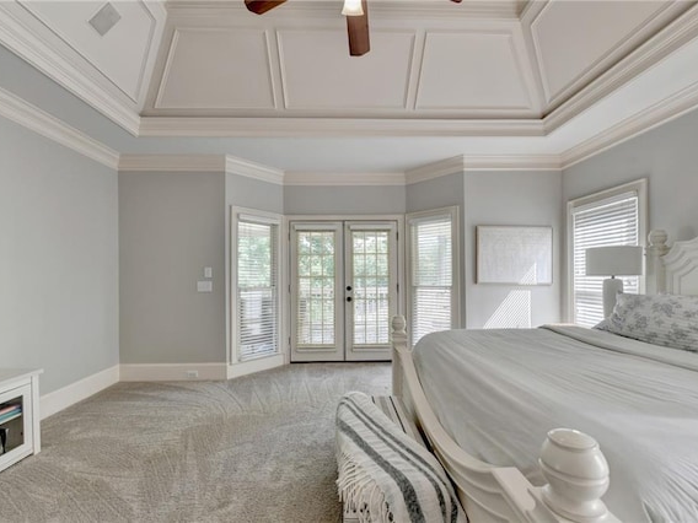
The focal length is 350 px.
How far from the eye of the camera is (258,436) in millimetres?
2596

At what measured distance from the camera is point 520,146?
363 cm

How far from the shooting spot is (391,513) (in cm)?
105

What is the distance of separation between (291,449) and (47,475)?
1.47 meters

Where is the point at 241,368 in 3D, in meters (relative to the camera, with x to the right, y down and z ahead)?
(-1.25, 1.26, 4.08)

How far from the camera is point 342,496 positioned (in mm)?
1281

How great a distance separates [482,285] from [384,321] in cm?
134

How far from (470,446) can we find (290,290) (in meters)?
3.64

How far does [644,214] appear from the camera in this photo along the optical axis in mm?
2864

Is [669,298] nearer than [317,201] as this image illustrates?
Yes

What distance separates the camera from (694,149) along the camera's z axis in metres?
2.47

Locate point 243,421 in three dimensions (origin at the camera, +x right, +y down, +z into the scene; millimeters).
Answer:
(-856, 1308, 2851)

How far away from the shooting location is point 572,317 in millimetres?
3774

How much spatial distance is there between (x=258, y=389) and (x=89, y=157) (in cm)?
291

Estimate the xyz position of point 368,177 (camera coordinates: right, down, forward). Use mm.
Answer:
(254, -1108, 4554)

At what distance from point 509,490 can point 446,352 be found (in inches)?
44.4

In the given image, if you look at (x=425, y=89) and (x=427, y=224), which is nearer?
(x=425, y=89)

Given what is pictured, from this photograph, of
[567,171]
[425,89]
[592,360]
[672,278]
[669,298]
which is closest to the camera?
[592,360]

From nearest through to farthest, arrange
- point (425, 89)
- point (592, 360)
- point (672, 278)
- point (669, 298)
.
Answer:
point (592, 360), point (669, 298), point (672, 278), point (425, 89)

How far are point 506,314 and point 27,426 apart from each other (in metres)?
4.31

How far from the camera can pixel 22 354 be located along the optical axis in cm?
279

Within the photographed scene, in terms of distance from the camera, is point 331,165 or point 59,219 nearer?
point 59,219

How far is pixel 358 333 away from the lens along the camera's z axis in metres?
4.61
